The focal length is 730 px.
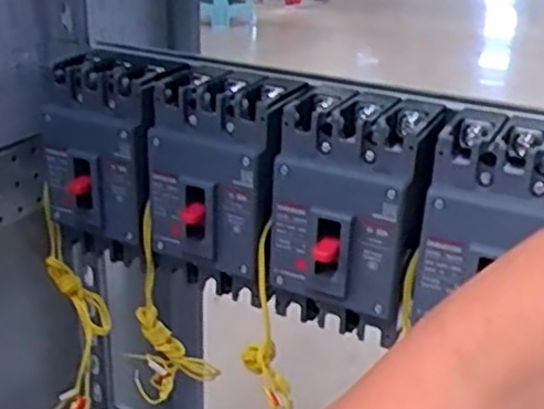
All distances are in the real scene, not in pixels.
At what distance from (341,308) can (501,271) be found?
0.587 feet

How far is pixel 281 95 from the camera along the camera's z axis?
1.360 feet

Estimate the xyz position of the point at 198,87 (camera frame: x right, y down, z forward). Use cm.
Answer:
(-4.3, -6.7, 42.0)

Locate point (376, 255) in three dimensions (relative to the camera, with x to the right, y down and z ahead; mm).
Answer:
(56, 27, 389)

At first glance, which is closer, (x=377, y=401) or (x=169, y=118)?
(x=377, y=401)

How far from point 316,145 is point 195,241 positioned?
97 mm

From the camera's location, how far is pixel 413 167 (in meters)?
0.368

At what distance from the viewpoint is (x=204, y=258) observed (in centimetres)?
43.9

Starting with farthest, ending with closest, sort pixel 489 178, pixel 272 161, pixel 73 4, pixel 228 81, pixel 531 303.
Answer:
pixel 73 4 > pixel 228 81 > pixel 272 161 > pixel 489 178 > pixel 531 303

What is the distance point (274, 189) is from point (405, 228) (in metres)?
0.074

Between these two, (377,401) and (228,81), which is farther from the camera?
(228,81)

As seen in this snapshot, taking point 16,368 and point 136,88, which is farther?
point 16,368

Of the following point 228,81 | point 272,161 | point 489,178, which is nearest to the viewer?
point 489,178

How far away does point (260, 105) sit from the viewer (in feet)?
1.299

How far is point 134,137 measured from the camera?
0.438m

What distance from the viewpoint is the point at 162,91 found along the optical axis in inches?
16.96

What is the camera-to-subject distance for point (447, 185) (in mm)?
361

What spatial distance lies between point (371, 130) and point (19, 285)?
0.335m

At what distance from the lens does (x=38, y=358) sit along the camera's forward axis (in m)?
0.612

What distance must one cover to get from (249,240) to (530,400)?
0.738ft

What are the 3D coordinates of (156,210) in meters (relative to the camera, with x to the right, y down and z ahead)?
(-0.071, 0.004, 0.444)

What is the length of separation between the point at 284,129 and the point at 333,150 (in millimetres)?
30

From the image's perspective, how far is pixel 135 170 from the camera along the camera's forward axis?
445mm
